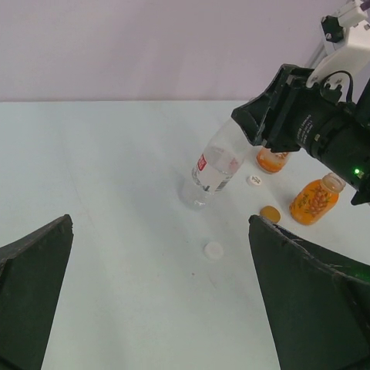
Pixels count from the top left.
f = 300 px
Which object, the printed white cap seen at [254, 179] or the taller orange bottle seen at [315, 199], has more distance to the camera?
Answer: The printed white cap is farther.
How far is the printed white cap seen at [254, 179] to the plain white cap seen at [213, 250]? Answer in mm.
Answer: Straight line: 223 mm.
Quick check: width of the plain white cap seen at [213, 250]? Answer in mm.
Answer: Around 34 mm across.
